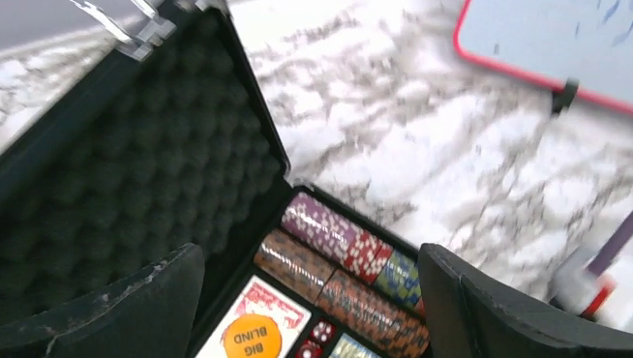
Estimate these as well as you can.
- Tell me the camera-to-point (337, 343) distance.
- approximately 14.3 inches
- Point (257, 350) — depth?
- approximately 14.0 inches
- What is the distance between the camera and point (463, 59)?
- approximately 20.4 inches
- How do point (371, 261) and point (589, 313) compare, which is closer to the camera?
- point (589, 313)
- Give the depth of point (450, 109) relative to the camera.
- approximately 19.3 inches
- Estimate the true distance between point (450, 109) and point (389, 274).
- approximately 8.9 inches
